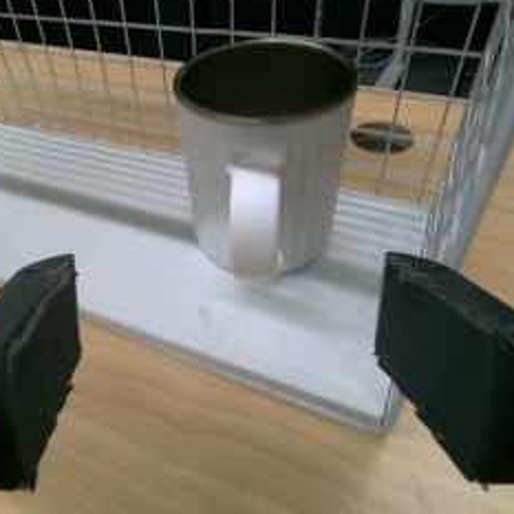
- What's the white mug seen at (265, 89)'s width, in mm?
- about 76 millimetres
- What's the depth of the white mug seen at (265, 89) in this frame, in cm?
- about 26.7 centimetres
